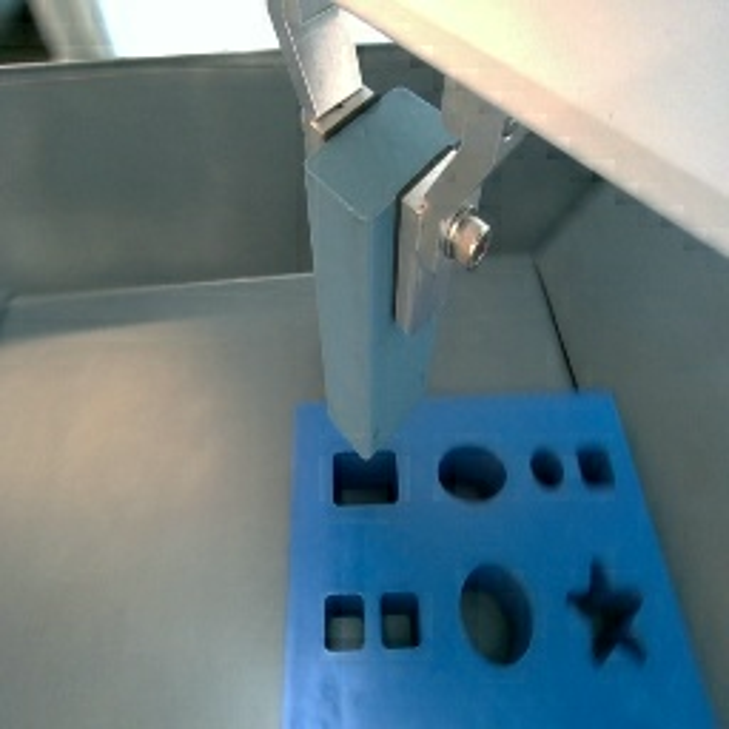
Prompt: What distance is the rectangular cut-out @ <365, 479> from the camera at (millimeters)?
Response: 326 millimetres

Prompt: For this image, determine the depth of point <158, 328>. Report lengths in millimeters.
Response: 410 millimetres

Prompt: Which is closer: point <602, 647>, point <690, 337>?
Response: point <602, 647>

